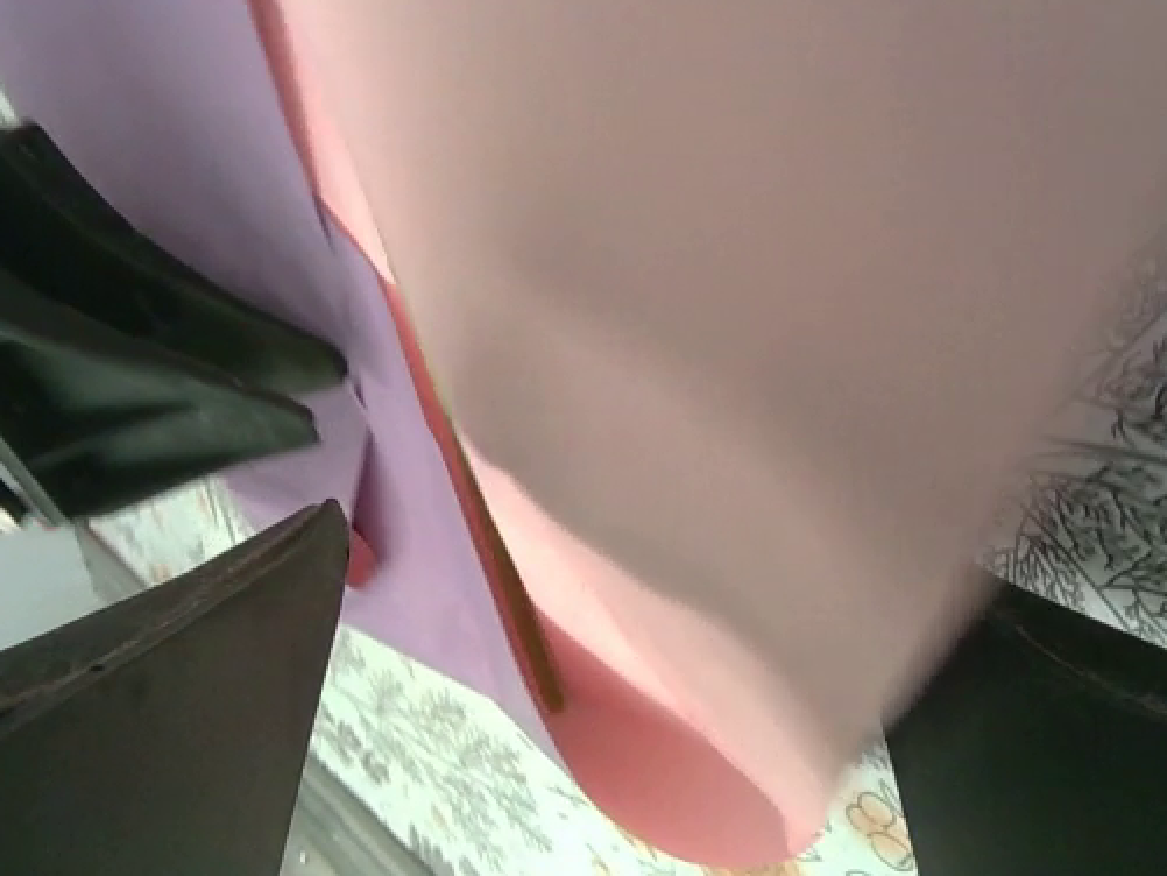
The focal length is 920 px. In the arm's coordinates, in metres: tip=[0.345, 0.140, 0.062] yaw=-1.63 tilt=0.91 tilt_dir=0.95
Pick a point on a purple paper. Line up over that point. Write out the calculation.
Purple paper: pixel (54, 12)
Spot straight below the gripper: (758, 449)
Error right in the picture ≈ -0.256 m
Error up in the picture ≈ 0.072 m
Picture right, in the arm's axes = (cos(yaw), sin(yaw)) = (cos(-1.63), sin(-1.63)) = (-0.059, -0.998)
Picture up, in the arm's axes = (-sin(yaw), cos(yaw)) = (0.998, -0.059)
Move = error right × picture right + error up × picture up = -0.256 × (-0.059, -0.998) + 0.072 × (0.998, -0.059) = (0.087, 0.251) m
New position = tip + move = (0.345, 0.140) + (0.087, 0.251) = (0.432, 0.391) m
Length of the move = √(0.087² + 0.251²) = 0.266 m
Already lined up (within 0.02 m)? 0.266 ≥ 0.02, so no
